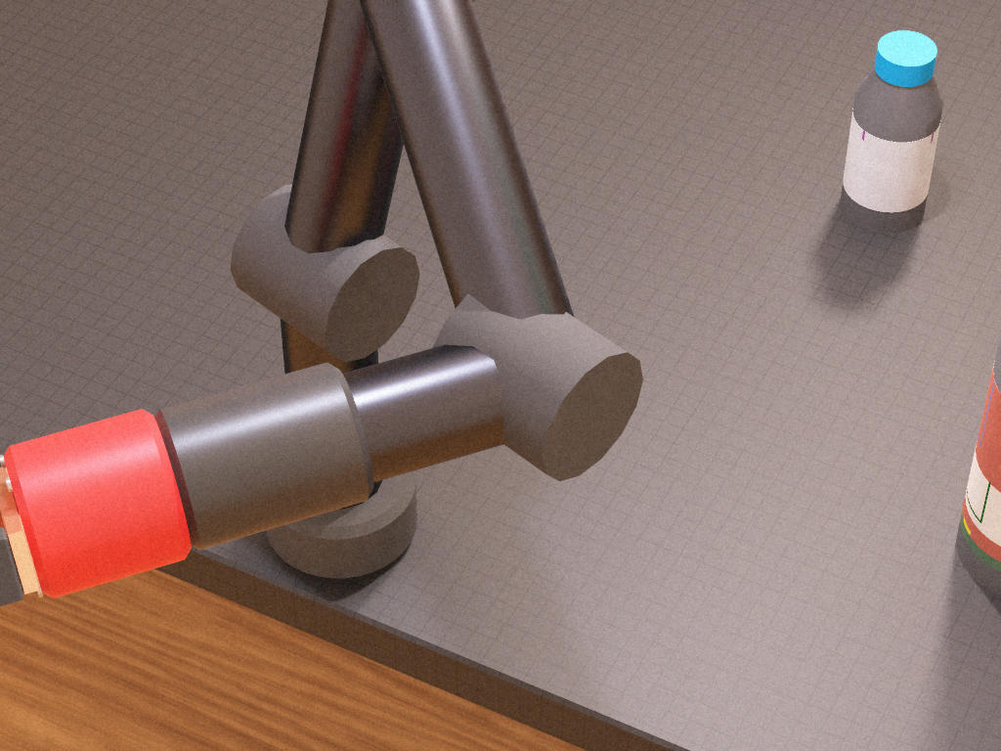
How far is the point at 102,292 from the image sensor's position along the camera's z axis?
1.20 metres

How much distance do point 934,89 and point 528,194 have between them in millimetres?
396

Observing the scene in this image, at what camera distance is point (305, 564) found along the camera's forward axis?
3.484 ft

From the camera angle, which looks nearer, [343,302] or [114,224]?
[343,302]

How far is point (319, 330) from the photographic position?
0.95 meters

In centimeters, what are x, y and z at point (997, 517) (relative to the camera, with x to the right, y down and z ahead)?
(22.1, 6.3, 103.5)

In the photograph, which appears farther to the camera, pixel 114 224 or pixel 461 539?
pixel 114 224

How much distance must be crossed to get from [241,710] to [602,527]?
74.8 centimetres

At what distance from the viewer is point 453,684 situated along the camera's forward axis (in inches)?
41.41

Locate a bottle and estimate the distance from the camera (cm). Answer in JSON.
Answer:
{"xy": [892, 136], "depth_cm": 119.3}

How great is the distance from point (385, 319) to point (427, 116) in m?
0.14

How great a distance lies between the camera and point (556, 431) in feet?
2.72

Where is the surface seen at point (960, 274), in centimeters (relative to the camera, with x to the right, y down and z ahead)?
(24.0, -5.3, 121.7)

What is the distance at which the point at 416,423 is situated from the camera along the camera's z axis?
82.9 cm

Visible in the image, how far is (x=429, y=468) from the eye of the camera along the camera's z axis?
111.8 cm

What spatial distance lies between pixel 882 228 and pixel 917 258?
26 millimetres

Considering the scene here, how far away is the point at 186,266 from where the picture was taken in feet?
4.00

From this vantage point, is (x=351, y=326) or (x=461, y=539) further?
(x=461, y=539)
